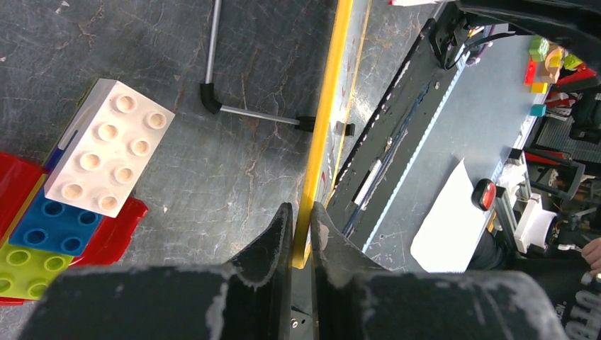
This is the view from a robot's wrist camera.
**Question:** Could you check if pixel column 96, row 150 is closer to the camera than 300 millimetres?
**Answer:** yes

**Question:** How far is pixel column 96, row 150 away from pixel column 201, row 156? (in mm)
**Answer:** 115 millimetres

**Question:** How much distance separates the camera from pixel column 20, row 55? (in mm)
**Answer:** 177 millimetres

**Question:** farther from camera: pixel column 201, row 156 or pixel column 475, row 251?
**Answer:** pixel column 475, row 251

